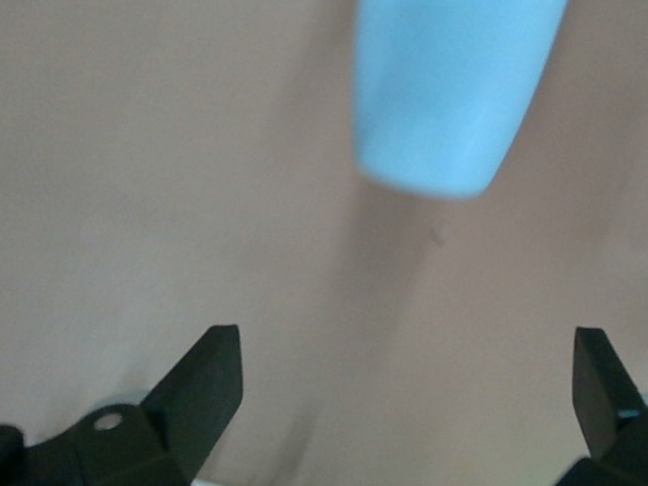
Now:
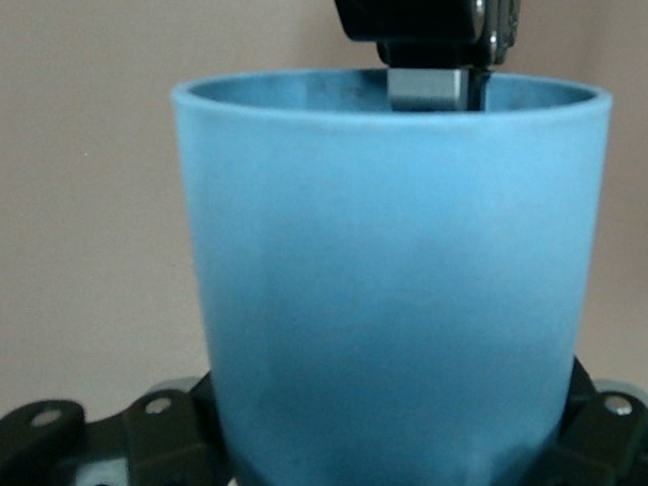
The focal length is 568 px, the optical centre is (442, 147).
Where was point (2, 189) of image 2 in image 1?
[67, 33]
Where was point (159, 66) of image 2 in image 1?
out of view
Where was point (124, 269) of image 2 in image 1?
[155, 123]
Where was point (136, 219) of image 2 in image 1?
[174, 83]
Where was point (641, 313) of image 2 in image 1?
[567, 248]
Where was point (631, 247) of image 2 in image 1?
[569, 192]
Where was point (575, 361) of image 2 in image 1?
on the gripper
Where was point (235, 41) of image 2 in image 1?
out of view
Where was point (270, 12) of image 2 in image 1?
out of view
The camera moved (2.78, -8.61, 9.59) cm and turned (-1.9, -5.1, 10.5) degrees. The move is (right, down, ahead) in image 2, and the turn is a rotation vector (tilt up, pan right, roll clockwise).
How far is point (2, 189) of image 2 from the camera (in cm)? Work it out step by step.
In image 1: (67, 33)
Lens distortion: small
With the camera's turn undone = (67, 33) rotated by (1.9, 5.1, -10.5) degrees = (119, 83)
Parallax in x = 119 - 2 = 117 px
Pixels from centre = 119 - 442 = -323 px
Depth = (focal length * move right - pixels from centre * move ahead) / parallax = (568 * 2.78 - (-323) * 9.59) / 117 = (1579.04 - (-3097.57)) / 117 = 4676.61 / 117 = 40.0 cm
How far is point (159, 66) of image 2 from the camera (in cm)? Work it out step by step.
In image 1: out of view, so can't triangulate
Depth by eye: about 40.6 cm
